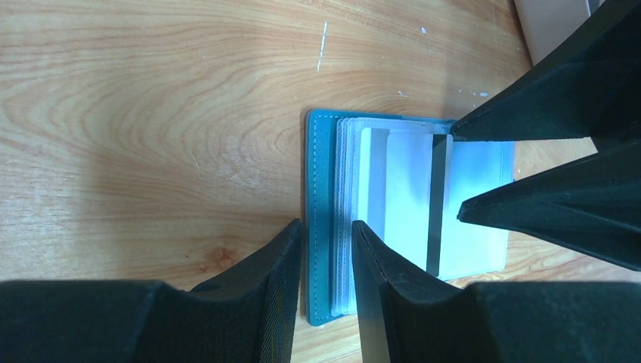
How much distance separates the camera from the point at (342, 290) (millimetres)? 161 mm
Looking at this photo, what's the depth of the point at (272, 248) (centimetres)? 10.7 cm
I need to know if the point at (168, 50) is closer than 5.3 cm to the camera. no
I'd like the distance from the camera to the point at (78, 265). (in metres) 0.108 m
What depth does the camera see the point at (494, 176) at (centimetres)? 21.2 cm
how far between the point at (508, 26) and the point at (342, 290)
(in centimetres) 21.6 cm
